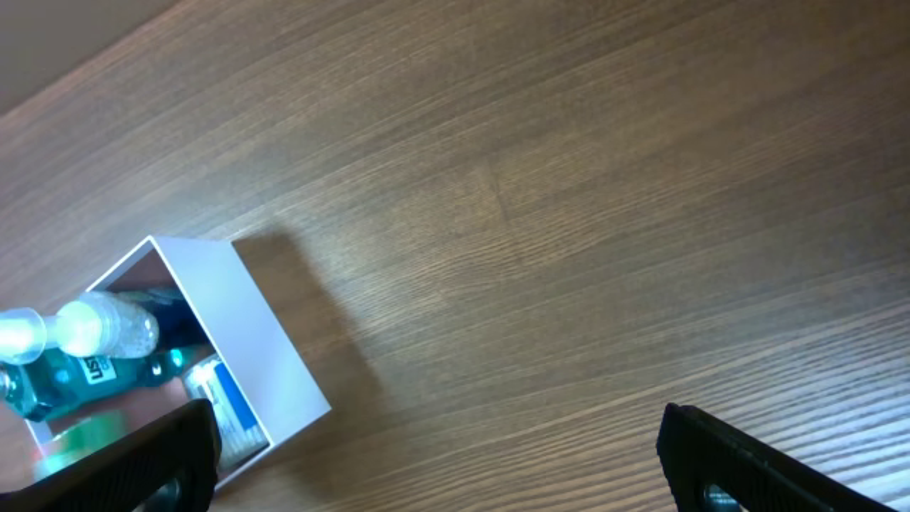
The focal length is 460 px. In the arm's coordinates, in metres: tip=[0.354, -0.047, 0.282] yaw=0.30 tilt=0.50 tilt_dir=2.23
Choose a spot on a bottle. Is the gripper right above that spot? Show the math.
Bottle: pixel (49, 386)
Where the gripper would land: (518, 309)
Offset right in the image ≈ -0.336 m
Offset up in the image ≈ -0.054 m
Image right, in the arm's axes = (cos(yaw), sin(yaw)) = (cos(0.30), sin(0.30)) = (0.955, 0.296)
Image up, in the arm's axes = (-sin(yaw), cos(yaw)) = (-0.296, 0.955)
Move = offset right × image right + offset up × image up = -0.336 × (0.955, 0.296) + (-0.054) × (-0.296, 0.955) = (-0.305, -0.151) m
New position = tip + move = (0.354, -0.047) + (-0.305, -0.151) = (0.049, -0.198) m
Distance to move = √((-0.305)² + (-0.151)²) = 0.340 m
Lined up (within 0.02 m)? 0.340 ≥ 0.02, so no
